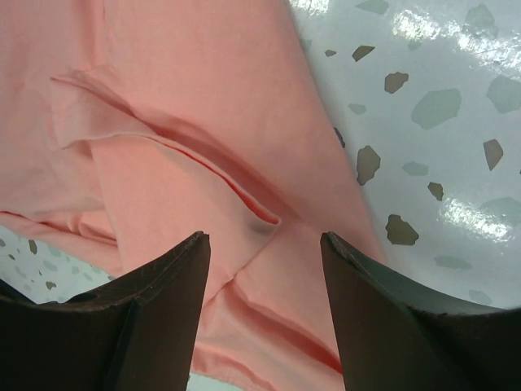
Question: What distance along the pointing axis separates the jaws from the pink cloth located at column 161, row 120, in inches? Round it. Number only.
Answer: 3

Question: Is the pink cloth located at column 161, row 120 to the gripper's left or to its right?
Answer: left

